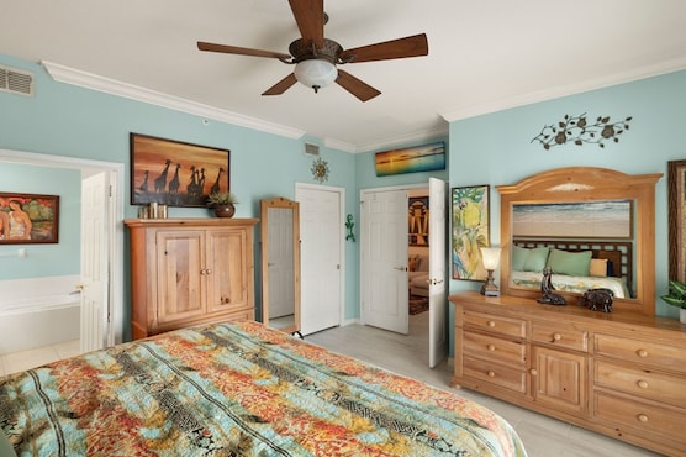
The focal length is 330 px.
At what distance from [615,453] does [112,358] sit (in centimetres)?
316

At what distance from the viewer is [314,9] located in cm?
143

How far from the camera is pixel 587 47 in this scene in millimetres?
2186

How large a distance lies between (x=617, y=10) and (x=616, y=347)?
211 cm

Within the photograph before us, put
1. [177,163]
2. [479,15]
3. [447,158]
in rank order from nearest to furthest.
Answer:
[479,15] < [177,163] < [447,158]

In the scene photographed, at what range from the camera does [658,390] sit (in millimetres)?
2099

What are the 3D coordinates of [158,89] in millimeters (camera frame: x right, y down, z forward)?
(-1631, -1229, 2931)

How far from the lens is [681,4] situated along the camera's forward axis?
1.76 m

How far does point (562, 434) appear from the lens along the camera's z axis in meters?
2.36

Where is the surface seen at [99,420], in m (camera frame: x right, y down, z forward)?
(-0.91, 0.72, 1.24)

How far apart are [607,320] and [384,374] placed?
1767mm

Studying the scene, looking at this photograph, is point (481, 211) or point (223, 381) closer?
point (223, 381)

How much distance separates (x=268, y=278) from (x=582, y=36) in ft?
11.4

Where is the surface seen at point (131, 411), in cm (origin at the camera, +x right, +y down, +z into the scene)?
(-83, 72, 130)

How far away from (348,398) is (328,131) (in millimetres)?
3464

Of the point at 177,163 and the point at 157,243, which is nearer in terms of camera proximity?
the point at 157,243

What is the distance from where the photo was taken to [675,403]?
205cm

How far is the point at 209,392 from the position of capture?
1.45 meters

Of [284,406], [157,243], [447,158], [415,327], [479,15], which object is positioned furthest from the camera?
[415,327]

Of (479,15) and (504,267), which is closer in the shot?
(479,15)

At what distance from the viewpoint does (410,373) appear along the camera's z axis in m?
3.33

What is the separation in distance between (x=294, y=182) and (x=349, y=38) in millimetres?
2329

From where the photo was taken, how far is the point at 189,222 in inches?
111
